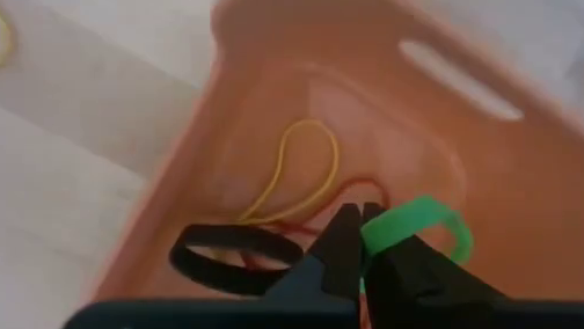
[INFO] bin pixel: (553, 200)
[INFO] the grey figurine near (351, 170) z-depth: Grey figurine not found
